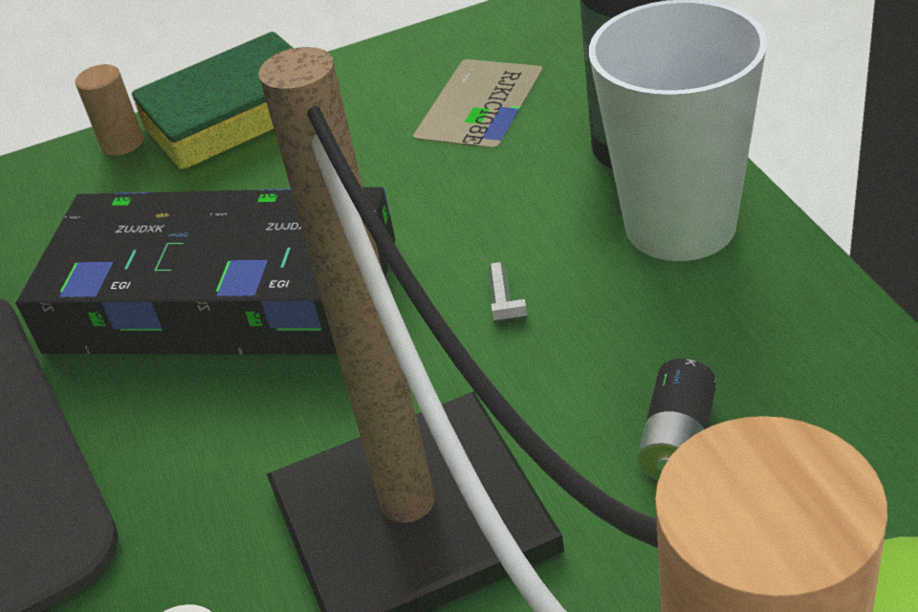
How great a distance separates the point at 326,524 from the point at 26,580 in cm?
12.9

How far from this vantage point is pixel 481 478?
0.532m

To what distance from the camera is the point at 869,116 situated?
1063mm

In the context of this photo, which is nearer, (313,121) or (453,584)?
(313,121)

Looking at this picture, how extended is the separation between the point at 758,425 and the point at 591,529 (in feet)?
1.209

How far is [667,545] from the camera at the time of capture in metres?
0.153

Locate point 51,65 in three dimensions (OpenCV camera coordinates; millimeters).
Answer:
(-697, -411, 2162)

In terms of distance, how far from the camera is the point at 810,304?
60.3cm

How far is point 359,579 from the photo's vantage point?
0.502m

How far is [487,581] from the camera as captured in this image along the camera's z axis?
1.663 feet

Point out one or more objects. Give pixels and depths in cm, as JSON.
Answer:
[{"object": "battery", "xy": [675, 411], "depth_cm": 53.0}, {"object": "card", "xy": [478, 103], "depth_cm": 76.4}]

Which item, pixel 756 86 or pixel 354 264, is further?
pixel 756 86

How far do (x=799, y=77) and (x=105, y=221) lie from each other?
138.7 centimetres

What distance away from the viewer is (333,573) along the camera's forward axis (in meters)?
0.507

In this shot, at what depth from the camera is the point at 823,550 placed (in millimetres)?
148

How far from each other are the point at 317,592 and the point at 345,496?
0.156 feet

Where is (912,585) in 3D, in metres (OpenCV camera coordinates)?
(0.143, 0.088, 0.397)

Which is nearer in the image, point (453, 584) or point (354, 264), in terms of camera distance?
point (354, 264)
